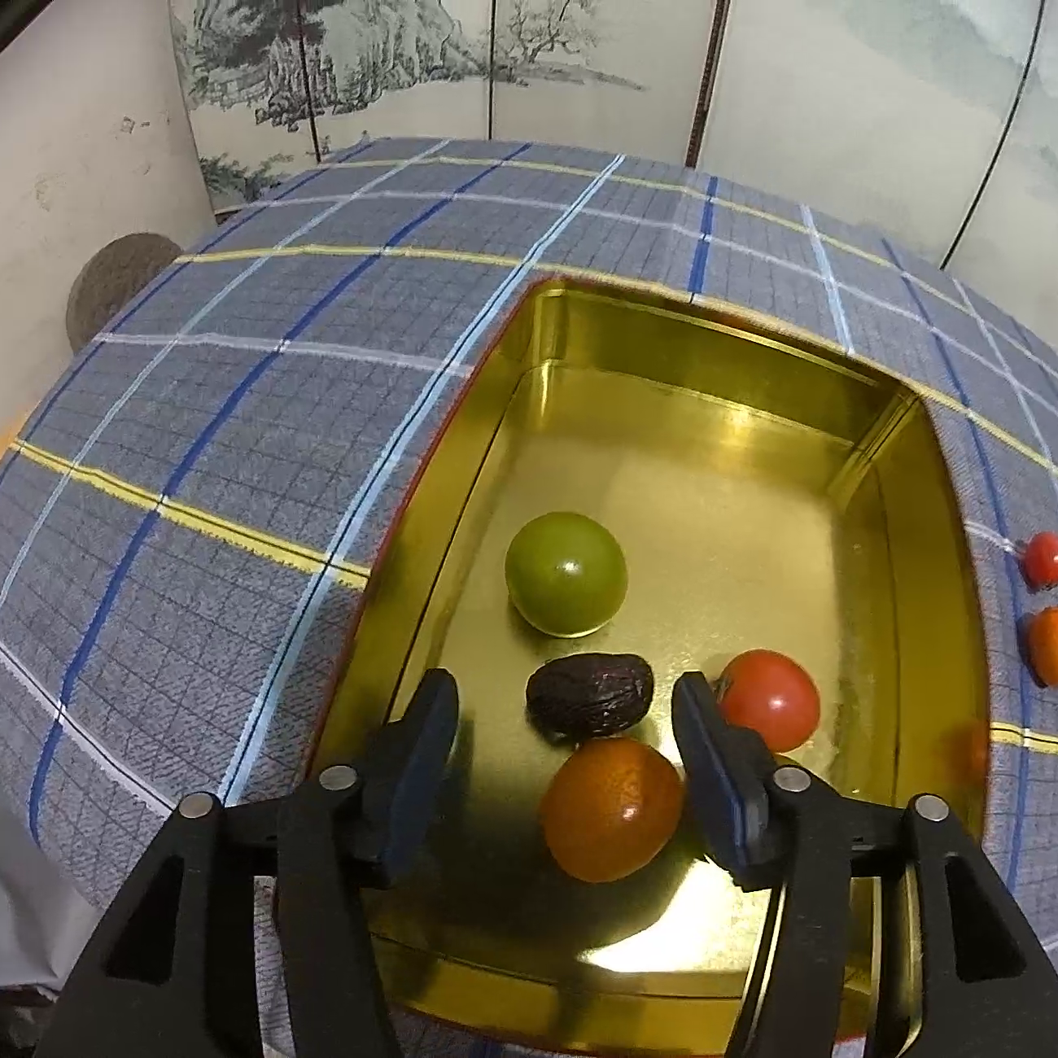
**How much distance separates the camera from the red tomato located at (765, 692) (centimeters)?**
In this image, the depth of the red tomato located at (765, 692) is roughly 12.6 cm.

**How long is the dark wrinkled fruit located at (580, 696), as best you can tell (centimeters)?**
In the real world, the longest dimension of the dark wrinkled fruit located at (580, 696) is about 3.2 cm.

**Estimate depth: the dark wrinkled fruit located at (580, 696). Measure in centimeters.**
The dark wrinkled fruit located at (580, 696) sits 12.0 cm from the camera.

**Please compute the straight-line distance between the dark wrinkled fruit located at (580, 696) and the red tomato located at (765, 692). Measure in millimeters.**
The actual distance between the dark wrinkled fruit located at (580, 696) and the red tomato located at (765, 692) is close to 52 mm.

